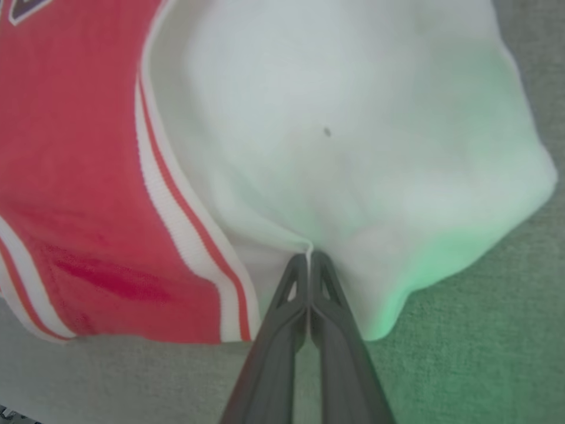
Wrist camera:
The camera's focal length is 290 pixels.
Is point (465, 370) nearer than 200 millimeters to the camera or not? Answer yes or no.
Yes.
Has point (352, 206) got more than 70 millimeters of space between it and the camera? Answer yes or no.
Yes.
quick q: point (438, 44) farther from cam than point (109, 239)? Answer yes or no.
No.
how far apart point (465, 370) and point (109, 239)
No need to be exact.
142 millimeters.
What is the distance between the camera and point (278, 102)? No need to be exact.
101 millimeters.
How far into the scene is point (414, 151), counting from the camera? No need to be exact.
92 millimeters.
